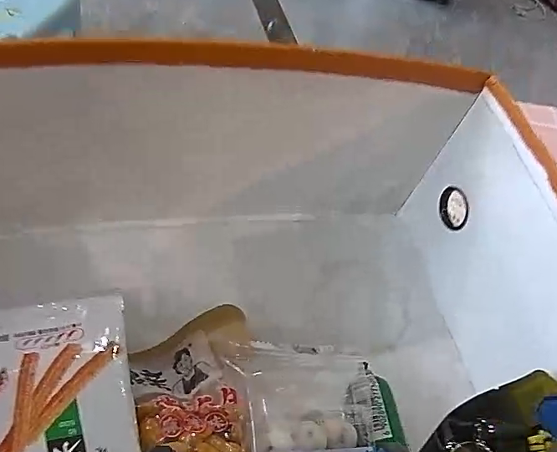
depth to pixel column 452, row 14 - 1495 millimeters.
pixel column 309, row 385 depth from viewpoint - 258 millimeters.
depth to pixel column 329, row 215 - 346 millimeters.
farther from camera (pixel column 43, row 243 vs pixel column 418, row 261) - Pixel column 418, row 261.
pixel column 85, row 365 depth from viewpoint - 215 millimeters.
